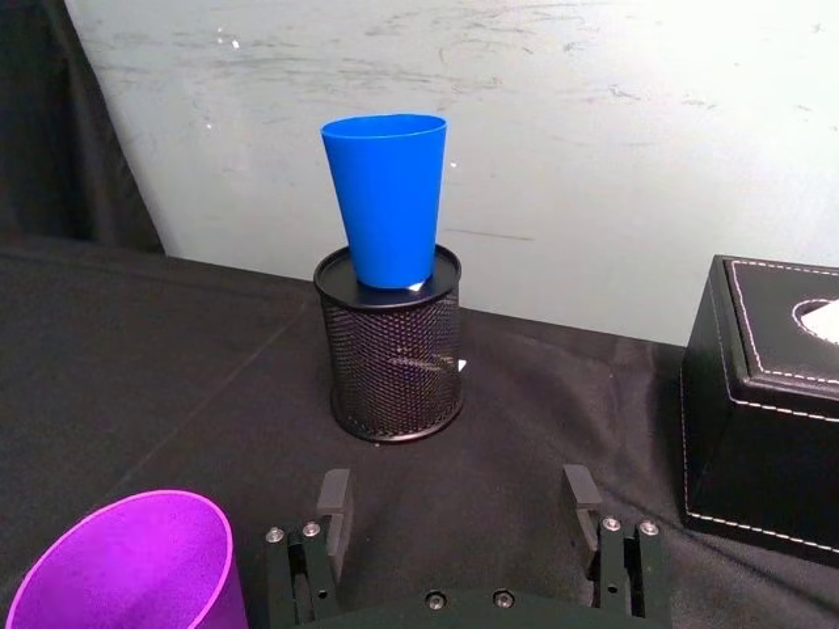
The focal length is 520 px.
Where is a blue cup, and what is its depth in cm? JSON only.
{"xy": [383, 197], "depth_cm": 24.7}
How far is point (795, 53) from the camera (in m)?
0.47
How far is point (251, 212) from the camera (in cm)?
85.3
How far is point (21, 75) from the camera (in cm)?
73.4
